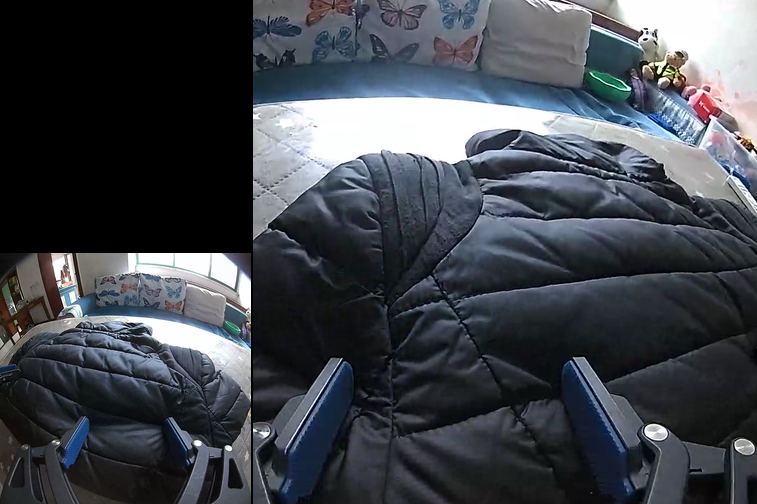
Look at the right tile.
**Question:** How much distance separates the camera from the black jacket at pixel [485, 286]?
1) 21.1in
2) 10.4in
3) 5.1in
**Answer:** 3) 5.1in

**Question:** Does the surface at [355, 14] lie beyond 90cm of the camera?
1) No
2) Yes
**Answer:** 2) Yes

